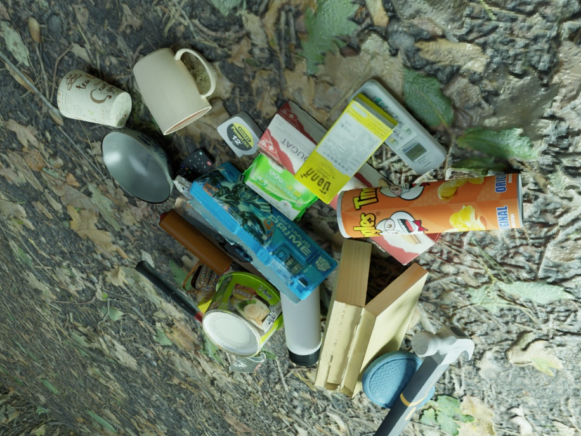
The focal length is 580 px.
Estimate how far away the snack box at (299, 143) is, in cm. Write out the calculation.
Opposite edges: (271, 121), (427, 249)
Actual size ≈ 27.8 cm
Apparent size = √((427 − 271)² + (249 − 121)²) = 202 px
Distance from the camera = focal length × actual size ÷ apparent size = 580 × 27.8 ÷ 202 = 79.8 cm
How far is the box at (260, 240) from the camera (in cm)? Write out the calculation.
Opposite edges: (201, 176), (319, 285)
Actual size ≈ 25.2 cm
Apparent size = √((319 − 201)² + (285 − 176)²) = 161 px
Distance from the camera = focal length × actual size ÷ apparent size = 580 × 25.2 ÷ 161 = 90.8 cm
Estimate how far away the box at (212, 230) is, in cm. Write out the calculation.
Opposite edges: (177, 175), (262, 276)
Actual size ≈ 22.9 cm
Apparent size = √((262 − 177)² + (276 − 175)²) = 132 px
Distance from the camera = focal length × actual size ÷ apparent size = 580 × 22.9 ÷ 132 = 100.6 cm
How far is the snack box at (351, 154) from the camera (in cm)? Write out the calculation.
Opposite edges: (380, 107), (308, 190)
Actual size ≈ 13.7 cm
Apparent size = √((380 − 308)² + (190 − 107)²) = 110 px
Distance from the camera = focal length × actual size ÷ apparent size = 580 × 13.7 ÷ 110 = 72.2 cm
